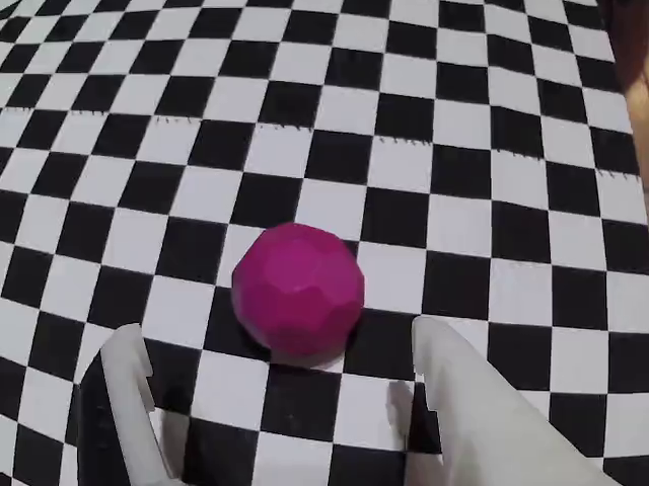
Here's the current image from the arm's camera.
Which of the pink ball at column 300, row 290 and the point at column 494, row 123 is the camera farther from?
The point at column 494, row 123
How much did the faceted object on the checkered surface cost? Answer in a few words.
Can't tell from the photo.
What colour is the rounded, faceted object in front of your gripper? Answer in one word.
Pink
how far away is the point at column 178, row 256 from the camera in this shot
Around 16.1 cm
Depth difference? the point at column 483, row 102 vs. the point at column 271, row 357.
Around 4.3 cm
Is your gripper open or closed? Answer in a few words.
It is open.
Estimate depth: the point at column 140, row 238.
Around 16.3 cm
